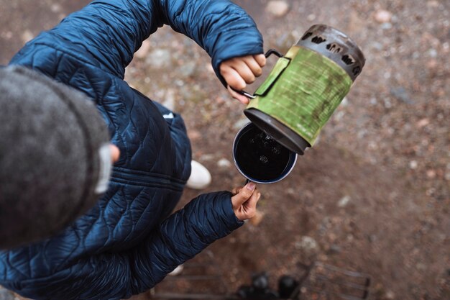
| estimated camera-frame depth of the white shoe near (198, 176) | 1.85m |
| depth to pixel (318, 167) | 2.01m |
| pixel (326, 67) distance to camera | 0.98m |
